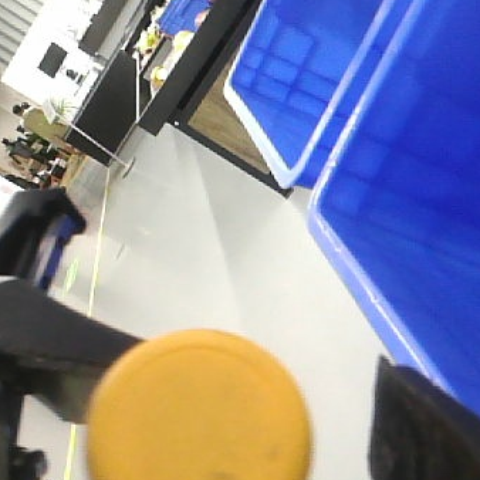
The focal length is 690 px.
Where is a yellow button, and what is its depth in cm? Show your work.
Position in the image: (199, 435)
Edge pixels: (88, 448), (310, 448)
Apparent size = 310 - 88 = 222 px
Actual size ~ 3.7 cm
Depth = focal length * actual size / apparent size = 690 * 3.7 / 222 = 11.5 cm
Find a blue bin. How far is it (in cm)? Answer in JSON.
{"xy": [470, 215], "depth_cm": 47.0}
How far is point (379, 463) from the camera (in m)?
0.11
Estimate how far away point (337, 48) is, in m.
0.87
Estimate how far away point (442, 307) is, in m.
0.36
